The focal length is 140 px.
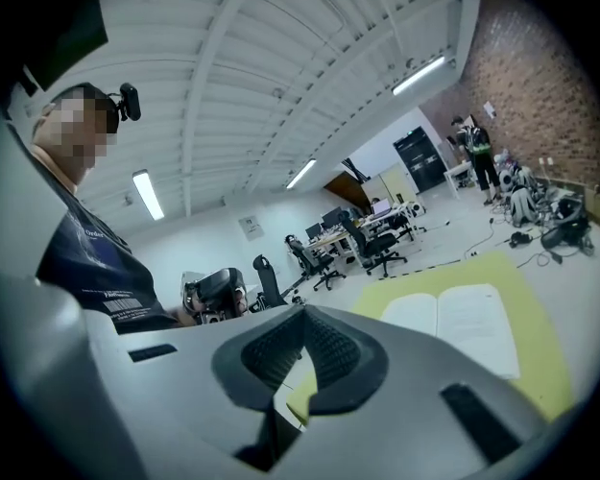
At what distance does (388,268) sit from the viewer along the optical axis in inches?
78.43

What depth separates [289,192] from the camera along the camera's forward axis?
4627mm

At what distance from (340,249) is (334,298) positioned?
1.936m

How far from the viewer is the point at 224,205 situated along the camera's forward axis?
3.377 meters

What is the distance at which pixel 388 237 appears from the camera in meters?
1.895

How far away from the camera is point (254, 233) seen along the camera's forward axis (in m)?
3.511

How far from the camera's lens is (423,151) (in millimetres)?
5288

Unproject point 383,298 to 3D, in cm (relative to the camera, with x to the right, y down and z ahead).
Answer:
(33.3, 23.4, 51.4)

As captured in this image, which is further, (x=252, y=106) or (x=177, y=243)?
(x=177, y=243)

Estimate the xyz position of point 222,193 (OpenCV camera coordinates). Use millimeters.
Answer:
(-1881, -1119, 3202)

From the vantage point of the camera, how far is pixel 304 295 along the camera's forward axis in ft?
9.449

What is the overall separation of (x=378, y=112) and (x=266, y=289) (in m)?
4.137

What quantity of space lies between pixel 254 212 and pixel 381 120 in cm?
389.8

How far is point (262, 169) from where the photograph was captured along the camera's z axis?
2.841 meters

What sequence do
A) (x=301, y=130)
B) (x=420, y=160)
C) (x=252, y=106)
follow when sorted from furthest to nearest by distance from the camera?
(x=420, y=160)
(x=301, y=130)
(x=252, y=106)

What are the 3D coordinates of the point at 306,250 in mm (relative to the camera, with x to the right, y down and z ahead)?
(123, 185, 2652)

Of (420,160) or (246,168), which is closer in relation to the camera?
(246,168)

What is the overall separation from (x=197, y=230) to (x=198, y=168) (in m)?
1.397

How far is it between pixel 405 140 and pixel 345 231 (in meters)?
7.342

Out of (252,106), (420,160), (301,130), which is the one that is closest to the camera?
(252,106)

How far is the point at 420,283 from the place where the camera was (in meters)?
0.451

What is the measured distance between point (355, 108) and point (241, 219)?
3586 mm
